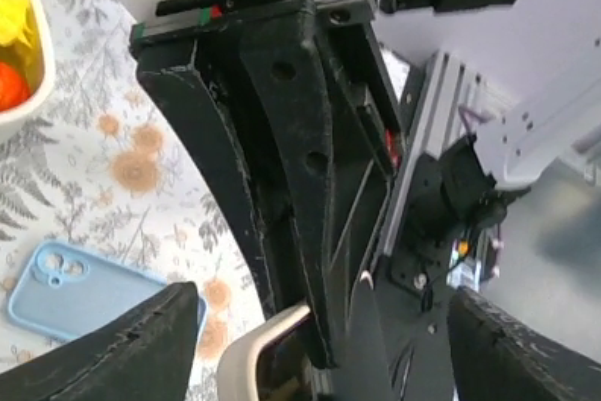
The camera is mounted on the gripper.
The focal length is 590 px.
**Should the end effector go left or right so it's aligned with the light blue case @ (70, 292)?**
Left

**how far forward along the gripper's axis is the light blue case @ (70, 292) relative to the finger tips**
Approximately 18.8 centimetres

